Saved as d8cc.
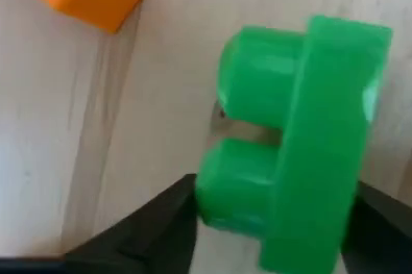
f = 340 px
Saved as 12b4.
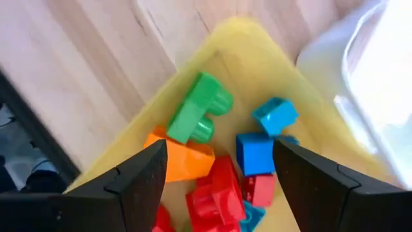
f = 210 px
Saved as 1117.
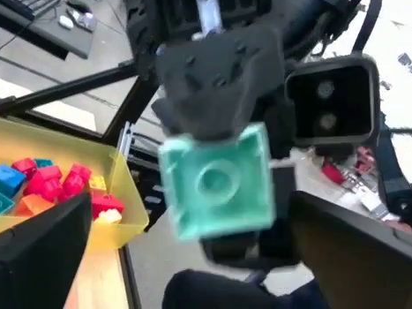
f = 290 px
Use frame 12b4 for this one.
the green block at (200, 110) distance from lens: 0.18 metres
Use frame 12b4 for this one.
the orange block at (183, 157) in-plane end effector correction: left 0.03 metres and down 0.05 metres
